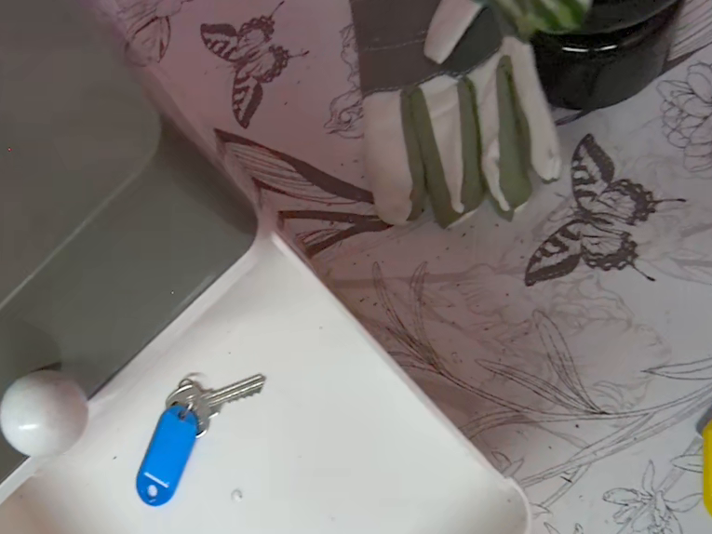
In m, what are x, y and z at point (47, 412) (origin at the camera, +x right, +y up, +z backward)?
(-0.106, -0.047, -0.208)

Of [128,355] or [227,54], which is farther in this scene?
[227,54]

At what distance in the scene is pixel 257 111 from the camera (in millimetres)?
457

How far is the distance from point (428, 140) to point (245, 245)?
18.8cm

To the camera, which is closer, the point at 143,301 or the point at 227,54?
the point at 143,301

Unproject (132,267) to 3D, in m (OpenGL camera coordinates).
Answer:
(-0.077, -0.001, -0.215)

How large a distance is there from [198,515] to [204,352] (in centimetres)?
7.6

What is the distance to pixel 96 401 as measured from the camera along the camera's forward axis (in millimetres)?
256

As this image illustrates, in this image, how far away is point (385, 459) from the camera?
11.13 inches

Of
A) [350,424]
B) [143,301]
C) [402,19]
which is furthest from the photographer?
[402,19]

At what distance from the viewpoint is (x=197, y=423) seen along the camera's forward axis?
0.31 meters

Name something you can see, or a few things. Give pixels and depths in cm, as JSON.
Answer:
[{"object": "grey-and-white glove", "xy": [453, 113], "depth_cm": 40.2}]

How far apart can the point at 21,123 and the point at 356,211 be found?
0.22 metres

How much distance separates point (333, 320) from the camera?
30.7cm

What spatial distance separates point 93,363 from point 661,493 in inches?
10.89

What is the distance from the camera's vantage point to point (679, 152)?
1.203ft

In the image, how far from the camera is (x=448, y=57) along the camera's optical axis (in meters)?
0.41

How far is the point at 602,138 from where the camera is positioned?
382 millimetres
